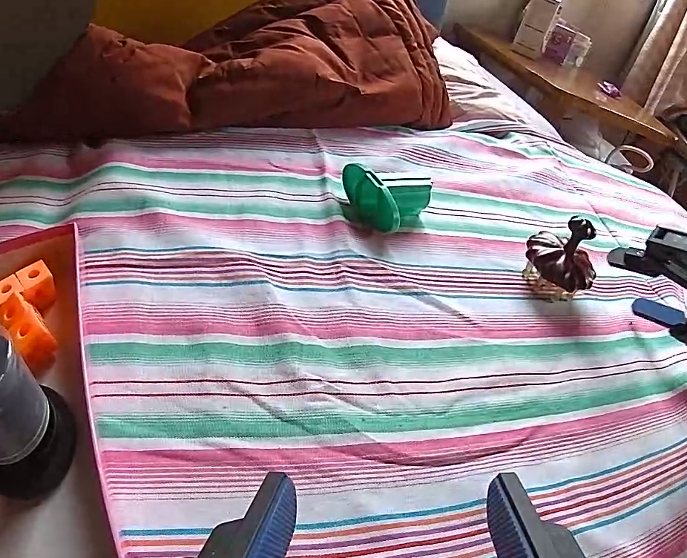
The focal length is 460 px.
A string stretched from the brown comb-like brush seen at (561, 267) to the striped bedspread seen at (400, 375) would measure 16.8 cm.
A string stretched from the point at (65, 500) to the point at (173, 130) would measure 33.0 cm.
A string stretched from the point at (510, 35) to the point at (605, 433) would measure 137.1 cm.
